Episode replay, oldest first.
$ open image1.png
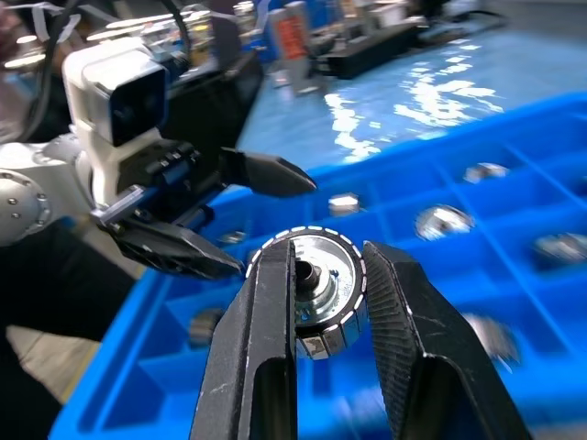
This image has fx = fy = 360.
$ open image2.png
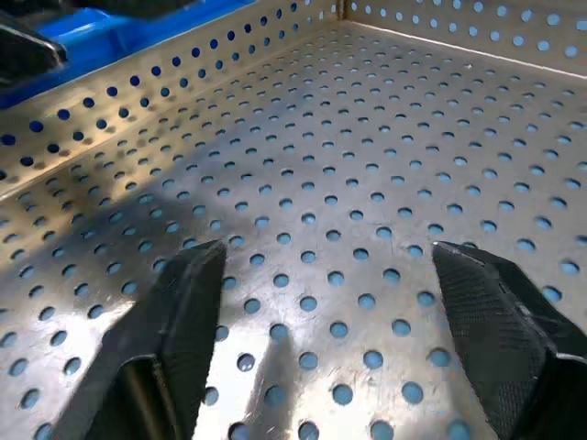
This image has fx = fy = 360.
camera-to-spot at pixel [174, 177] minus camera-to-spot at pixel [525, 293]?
Compared with the spot at pixel [525, 293], the spot at pixel [174, 177] is farther from the lens by 4.9 inches.
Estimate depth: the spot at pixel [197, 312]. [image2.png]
From where the picture was taken, the spot at pixel [197, 312] is about 3.0 inches away.
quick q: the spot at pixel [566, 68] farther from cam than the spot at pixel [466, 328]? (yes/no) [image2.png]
Yes
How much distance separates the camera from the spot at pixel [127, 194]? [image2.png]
The range from the camera to the spot at pixel [127, 194] is 7.5 inches.
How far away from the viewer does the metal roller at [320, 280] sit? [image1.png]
The metal roller at [320, 280] is at a depth of 3.8 inches.
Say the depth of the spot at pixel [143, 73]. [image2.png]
The spot at pixel [143, 73] has a depth from the camera of 8.7 inches.
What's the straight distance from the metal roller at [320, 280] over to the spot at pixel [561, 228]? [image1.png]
In the real scene, the metal roller at [320, 280] and the spot at pixel [561, 228] are separated by 6.9 inches, point to point.
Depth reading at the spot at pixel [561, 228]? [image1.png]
The spot at pixel [561, 228] is at a depth of 7.8 inches.
